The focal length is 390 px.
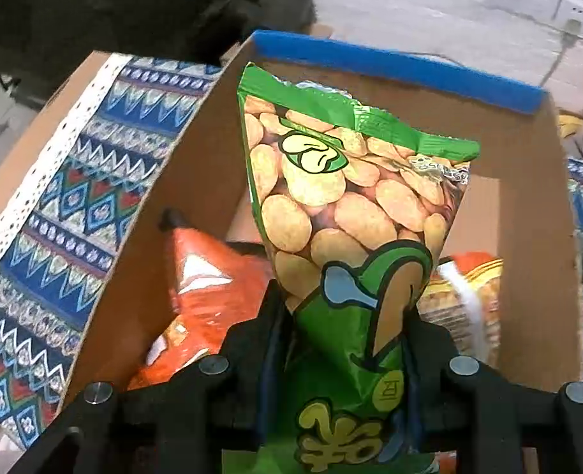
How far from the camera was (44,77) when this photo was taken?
60.6 cm

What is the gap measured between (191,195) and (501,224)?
239mm

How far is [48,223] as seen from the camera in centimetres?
32.5

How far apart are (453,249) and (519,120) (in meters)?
0.11

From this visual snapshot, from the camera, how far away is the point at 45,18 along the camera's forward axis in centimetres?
45.6

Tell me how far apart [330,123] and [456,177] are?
0.04 metres

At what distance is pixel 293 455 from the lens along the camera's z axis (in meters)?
0.09

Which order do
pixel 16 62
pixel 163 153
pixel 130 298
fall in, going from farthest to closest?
pixel 16 62 > pixel 163 153 > pixel 130 298

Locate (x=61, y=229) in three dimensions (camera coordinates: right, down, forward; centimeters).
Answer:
(-21.6, -0.1, 32.2)

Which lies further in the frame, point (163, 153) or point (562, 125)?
point (562, 125)

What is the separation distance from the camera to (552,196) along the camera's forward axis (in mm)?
198

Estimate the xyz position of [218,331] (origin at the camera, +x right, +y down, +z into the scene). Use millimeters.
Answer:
(-39, 50, 200)

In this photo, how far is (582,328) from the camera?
14.3 cm

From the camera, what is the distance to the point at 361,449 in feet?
0.29

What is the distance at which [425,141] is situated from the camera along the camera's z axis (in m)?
0.12

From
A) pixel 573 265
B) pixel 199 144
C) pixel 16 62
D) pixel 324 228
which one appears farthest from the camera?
pixel 16 62

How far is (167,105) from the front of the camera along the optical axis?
375 mm

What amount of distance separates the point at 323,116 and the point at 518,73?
91.1 centimetres

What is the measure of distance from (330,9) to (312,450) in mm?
955

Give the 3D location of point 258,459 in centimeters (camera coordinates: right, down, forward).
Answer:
(-1.0, 5.7, 8.8)

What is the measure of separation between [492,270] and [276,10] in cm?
71.8

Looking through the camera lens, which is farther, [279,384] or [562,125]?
[562,125]

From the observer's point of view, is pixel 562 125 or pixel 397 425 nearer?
pixel 397 425
